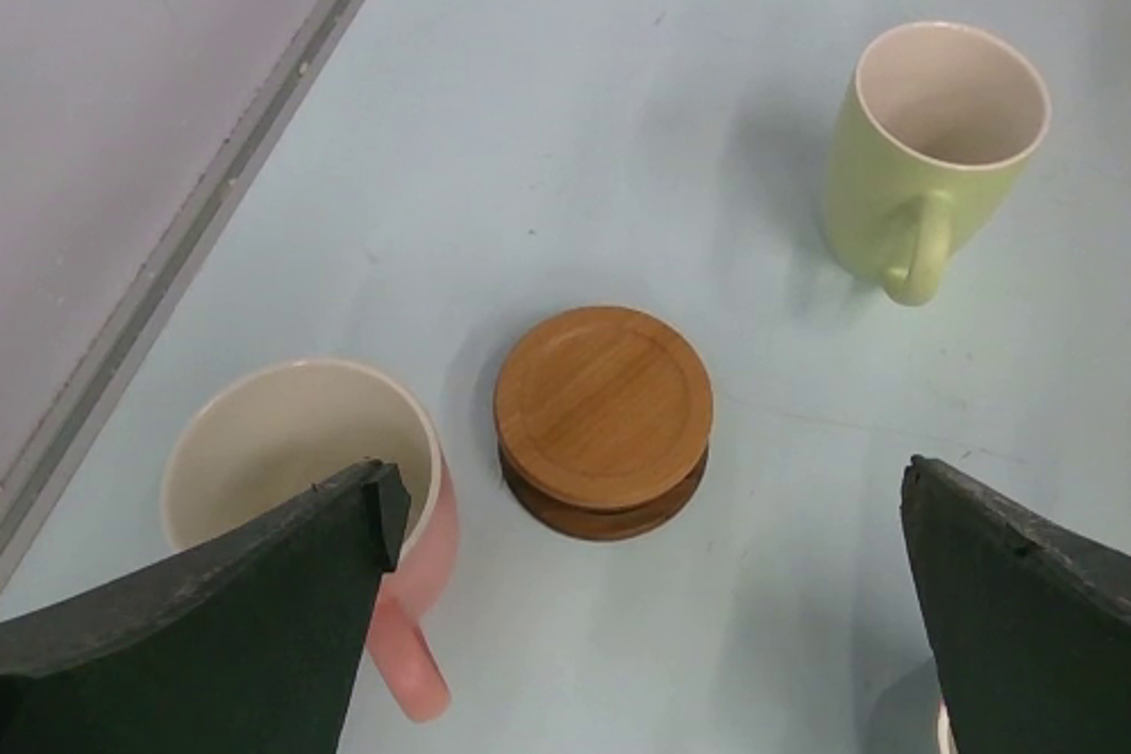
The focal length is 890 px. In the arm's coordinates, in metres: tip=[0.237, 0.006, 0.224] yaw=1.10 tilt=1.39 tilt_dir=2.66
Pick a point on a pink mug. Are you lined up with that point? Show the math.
Pink mug: at (300, 419)
Where the gripper would land, going straight down: (622, 702)
Error right in the picture ~ -0.112 m
Error up in the picture ~ 0.079 m
Picture right, in the arm's axes = (cos(yaw), sin(yaw)) = (cos(1.10), sin(1.10)) = (0.454, 0.891)
Picture up, in the arm's axes = (-sin(yaw), cos(yaw)) = (-0.891, 0.454)
Move = error right * picture right + error up * picture up = -0.112 * (0.454, 0.891) + 0.079 * (-0.891, 0.454) = (-0.121, -0.064) m
Target = tip + move = (0.237, 0.006) + (-0.121, -0.064) = (0.116, -0.058) m
Length of the move = sqrt((-0.121)**2 + (-0.064)**2) = 0.137 m
Lined up (within 0.02 m)? 0.137 >= 0.02, so no
